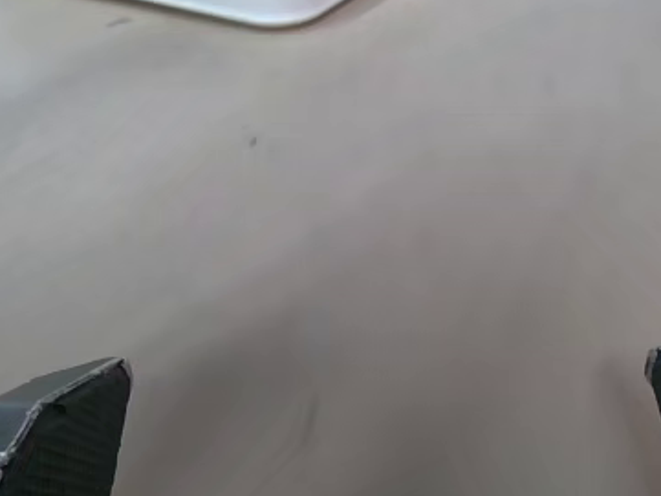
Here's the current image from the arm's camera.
Q: Figure out whether pixel (535, 101) or pixel (548, 346) is nearer the camera.
A: Pixel (548, 346).
Q: Can you tell how far pixel (123, 101) is from the camera?
A: 207mm.
Q: Identify the one closer to the camera: pixel (279, 50) or pixel (72, 409).
A: Pixel (72, 409).
Q: pixel (352, 235) further than 300mm from cam
Answer yes or no.
A: No.
Q: Depth to pixel (293, 189), please.
A: 166mm.
Q: Checking: how far is pixel (123, 101) from pixel (352, 235)?
A: 91mm.
Q: How much distance lies between pixel (548, 346) and pixel (72, 409), point to point?
A: 79mm.
